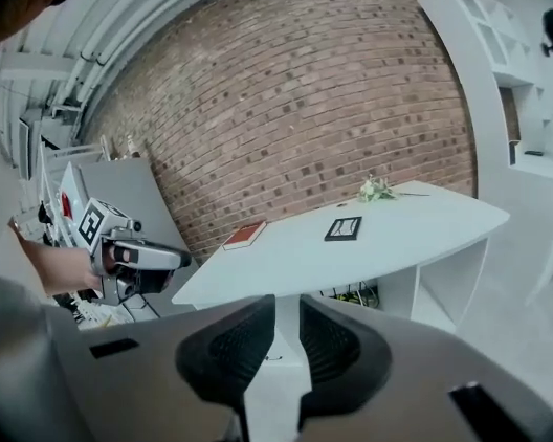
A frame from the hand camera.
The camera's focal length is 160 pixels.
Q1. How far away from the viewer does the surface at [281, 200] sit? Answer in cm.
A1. The depth is 93.9 centimetres.

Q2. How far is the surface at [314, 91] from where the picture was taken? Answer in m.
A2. About 0.691 metres from the camera.

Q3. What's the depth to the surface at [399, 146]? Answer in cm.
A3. 69.3 centimetres or so.

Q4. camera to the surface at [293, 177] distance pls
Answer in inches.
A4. I'd estimate 34.6 inches.

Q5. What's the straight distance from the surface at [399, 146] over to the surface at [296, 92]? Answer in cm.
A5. Straight line: 63.9 centimetres.

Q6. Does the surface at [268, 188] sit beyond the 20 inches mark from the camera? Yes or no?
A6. yes

